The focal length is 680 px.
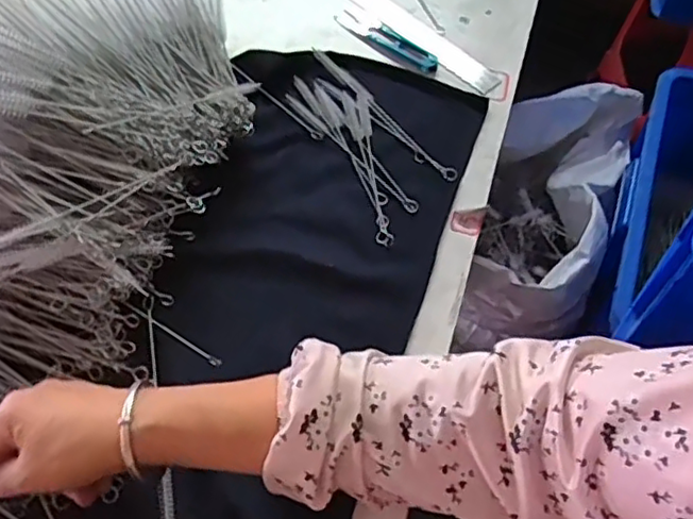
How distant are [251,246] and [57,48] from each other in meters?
0.200

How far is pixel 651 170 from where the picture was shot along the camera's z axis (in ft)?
2.651

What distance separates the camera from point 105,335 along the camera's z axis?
469 mm

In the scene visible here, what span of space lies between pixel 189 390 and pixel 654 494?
238 millimetres

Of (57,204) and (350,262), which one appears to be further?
(350,262)

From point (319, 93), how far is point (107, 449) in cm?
36.9

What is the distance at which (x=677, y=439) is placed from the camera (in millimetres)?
273

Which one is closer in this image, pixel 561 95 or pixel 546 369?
pixel 546 369

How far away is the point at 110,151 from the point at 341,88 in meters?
0.228

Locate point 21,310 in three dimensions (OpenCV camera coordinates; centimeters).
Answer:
(-22.3, 3.5, 46.7)

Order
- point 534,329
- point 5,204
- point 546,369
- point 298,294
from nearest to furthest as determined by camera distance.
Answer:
point 546,369
point 5,204
point 298,294
point 534,329

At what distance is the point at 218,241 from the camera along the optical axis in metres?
0.531

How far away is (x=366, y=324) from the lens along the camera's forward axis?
1.636 feet

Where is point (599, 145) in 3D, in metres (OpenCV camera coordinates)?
(0.366, -0.165, 0.971)

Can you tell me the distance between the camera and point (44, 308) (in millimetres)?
467

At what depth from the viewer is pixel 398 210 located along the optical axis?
1.816 ft

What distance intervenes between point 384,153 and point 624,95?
516 millimetres

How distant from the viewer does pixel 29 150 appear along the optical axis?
0.455 metres

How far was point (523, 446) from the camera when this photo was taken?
322 mm

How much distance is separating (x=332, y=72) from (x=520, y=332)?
389 millimetres

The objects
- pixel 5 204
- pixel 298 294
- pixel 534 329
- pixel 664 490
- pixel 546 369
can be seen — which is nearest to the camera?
pixel 664 490

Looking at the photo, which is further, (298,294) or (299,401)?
(298,294)

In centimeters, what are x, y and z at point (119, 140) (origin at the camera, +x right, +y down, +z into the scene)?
(-16.3, -8.5, 48.2)
